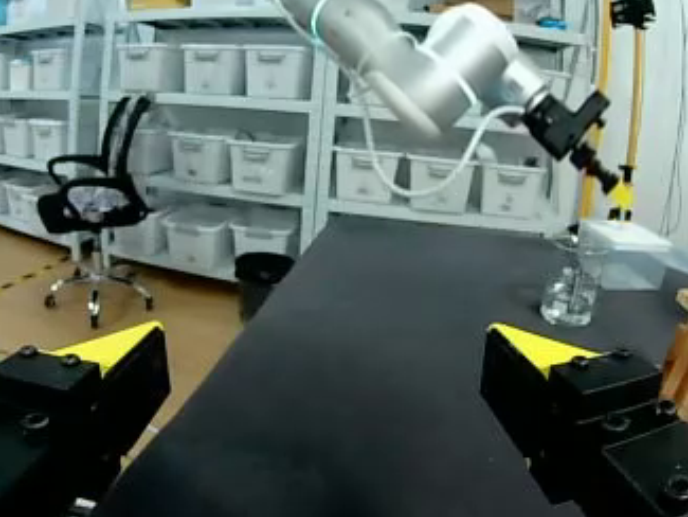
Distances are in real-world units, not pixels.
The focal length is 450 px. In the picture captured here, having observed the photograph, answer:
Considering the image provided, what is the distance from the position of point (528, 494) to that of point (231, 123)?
232.7 centimetres

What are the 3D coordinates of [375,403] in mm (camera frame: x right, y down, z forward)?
(22, 103, 302)

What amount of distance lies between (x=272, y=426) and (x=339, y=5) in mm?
493

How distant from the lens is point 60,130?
2.066m

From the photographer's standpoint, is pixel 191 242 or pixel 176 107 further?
pixel 176 107

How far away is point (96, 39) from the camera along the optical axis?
205.0 centimetres

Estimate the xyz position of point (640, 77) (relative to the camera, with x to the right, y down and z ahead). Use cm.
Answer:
(139.6, -76.0, 161.5)

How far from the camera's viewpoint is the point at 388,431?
0.904ft

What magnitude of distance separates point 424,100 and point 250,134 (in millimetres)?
1835

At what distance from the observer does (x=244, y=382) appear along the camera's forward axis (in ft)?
1.022

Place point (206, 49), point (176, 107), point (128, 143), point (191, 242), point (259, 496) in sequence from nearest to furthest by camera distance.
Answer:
point (259, 496) < point (128, 143) < point (206, 49) < point (191, 242) < point (176, 107)

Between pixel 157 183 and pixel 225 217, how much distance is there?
15.19 inches

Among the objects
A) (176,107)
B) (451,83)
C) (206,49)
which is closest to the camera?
(451,83)

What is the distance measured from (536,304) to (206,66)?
1.858 m

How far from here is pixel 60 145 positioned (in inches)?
82.46

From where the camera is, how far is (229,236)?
213.4 cm

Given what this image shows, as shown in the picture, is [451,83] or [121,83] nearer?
[451,83]

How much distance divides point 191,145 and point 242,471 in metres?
1.947

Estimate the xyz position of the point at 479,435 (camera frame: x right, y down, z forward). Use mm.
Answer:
(88, 119, 270)

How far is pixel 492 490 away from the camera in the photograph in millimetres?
222

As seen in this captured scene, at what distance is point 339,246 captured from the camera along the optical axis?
2.074 feet

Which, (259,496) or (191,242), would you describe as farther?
(191,242)

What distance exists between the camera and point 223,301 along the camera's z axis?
208.8 centimetres
